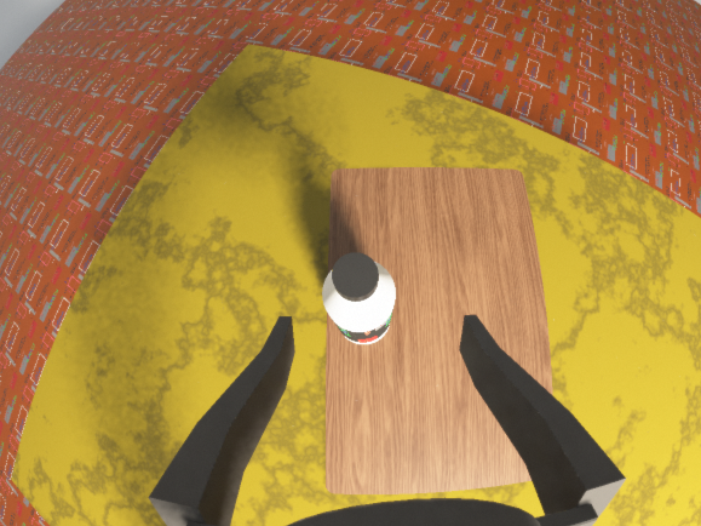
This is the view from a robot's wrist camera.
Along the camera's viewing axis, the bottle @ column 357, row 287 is 232 millimeters out.
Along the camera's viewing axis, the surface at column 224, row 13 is 1887 millimeters out.
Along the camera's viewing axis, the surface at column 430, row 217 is 413 millimeters out.
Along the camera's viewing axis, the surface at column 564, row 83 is 1529 millimeters out.
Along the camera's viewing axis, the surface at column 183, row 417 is 359 millimeters out.
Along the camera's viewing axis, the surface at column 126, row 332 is 395 millimeters out.
